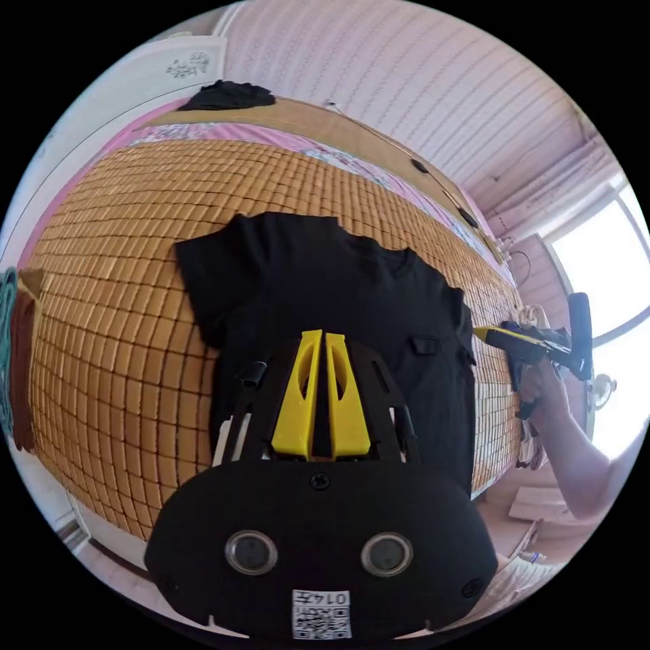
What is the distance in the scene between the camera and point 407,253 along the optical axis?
37.7cm

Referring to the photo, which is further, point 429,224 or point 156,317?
point 429,224

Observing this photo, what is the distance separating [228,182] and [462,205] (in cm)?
129.6

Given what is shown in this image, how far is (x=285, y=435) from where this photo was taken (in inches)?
2.48

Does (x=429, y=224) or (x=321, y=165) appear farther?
(x=429, y=224)

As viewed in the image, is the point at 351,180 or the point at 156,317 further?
the point at 351,180

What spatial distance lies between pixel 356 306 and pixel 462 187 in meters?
1.926

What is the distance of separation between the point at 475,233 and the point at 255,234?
111.4 cm

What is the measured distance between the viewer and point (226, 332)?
0.202 meters

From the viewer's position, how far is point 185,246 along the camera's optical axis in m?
0.207

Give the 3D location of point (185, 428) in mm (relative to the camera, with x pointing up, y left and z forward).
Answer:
(-104, 153, 155)

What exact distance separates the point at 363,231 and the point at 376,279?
124 millimetres

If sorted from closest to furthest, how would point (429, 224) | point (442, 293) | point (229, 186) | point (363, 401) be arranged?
point (363, 401)
point (229, 186)
point (442, 293)
point (429, 224)

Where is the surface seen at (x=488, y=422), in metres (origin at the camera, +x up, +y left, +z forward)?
(-0.237, -0.419, 0.358)

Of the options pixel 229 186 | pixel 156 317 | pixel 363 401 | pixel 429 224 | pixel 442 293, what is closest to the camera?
pixel 363 401

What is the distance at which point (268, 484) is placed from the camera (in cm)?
4.3

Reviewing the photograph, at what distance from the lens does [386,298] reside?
31.4 centimetres

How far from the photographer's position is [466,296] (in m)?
0.463

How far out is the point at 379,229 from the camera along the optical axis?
15.04 inches

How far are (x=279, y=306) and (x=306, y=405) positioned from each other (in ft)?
0.607

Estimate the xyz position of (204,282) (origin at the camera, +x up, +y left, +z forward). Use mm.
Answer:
(63, 157, 209)

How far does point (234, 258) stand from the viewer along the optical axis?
23.1cm

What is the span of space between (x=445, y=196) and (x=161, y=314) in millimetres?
1244
